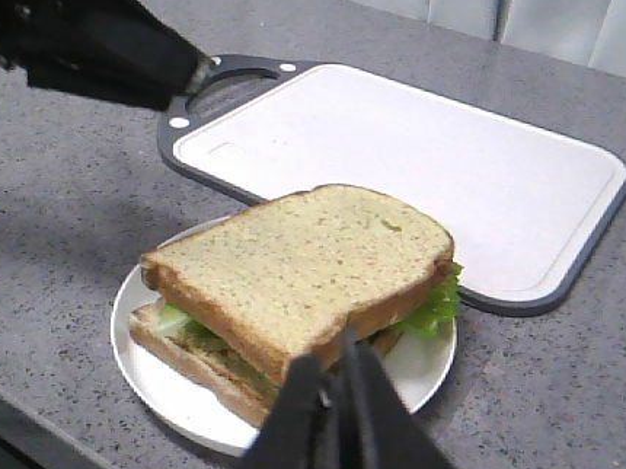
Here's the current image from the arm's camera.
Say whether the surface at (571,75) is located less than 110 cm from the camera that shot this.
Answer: yes
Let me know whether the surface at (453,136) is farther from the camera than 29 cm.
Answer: yes
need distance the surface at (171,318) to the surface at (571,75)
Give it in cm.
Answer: 53.1
